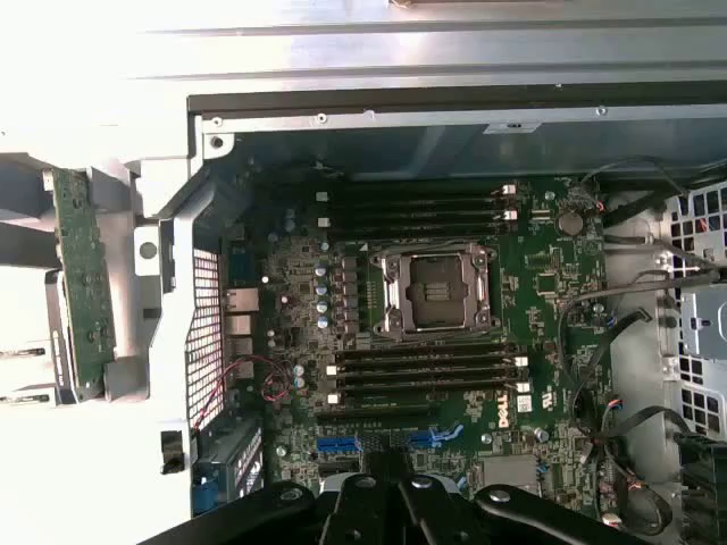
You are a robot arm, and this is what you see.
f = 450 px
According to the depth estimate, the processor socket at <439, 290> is 36.0 cm from the camera.
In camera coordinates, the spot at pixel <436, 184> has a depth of 36.3 cm.
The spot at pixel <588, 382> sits 36.0 cm from the camera.
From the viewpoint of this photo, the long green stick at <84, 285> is 31.4 cm away.
